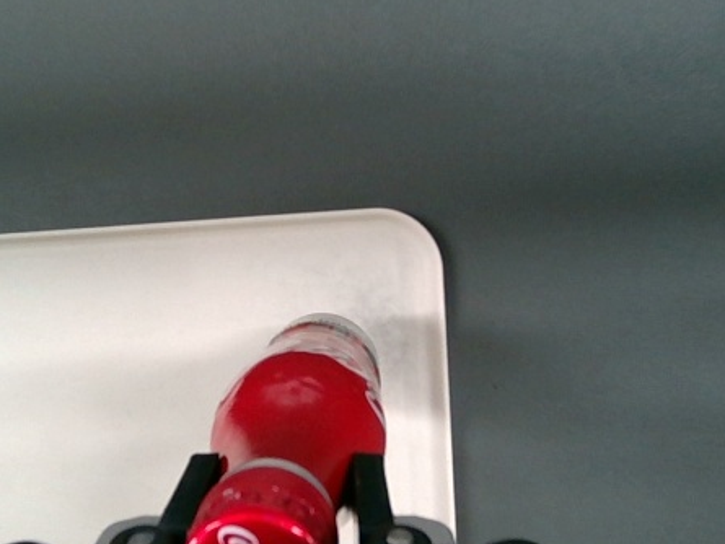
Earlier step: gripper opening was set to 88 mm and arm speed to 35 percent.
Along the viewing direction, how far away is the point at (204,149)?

13.7 inches.

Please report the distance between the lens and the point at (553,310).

13.4 inches.

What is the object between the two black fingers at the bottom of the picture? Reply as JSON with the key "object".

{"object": "red bottle"}

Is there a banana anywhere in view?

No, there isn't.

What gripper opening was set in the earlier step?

The gripper opening was set to 88 mm.

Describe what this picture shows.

A gripper with black fingers is around a red bottle with a red cap, above a white tray on a dark grey surface.

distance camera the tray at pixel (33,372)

14.1 inches.

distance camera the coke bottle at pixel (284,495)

4.7 inches.

